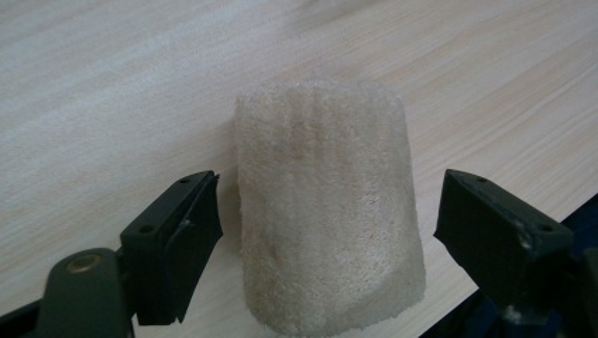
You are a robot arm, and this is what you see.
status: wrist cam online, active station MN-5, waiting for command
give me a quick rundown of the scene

A beige, rough-textured sponge-like pad sits on a pale wood-grain surface. Two black gripper jaws are on either side of it with gaps between. Something dark blue shows past the edge of the surface at the lower right.

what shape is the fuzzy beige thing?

roughly a rounded rectangle

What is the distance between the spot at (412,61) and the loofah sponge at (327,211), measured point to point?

11.0 cm

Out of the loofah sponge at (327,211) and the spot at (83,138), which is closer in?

The loofah sponge at (327,211)

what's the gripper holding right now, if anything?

nothing, jaws are open

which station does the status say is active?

MN-5

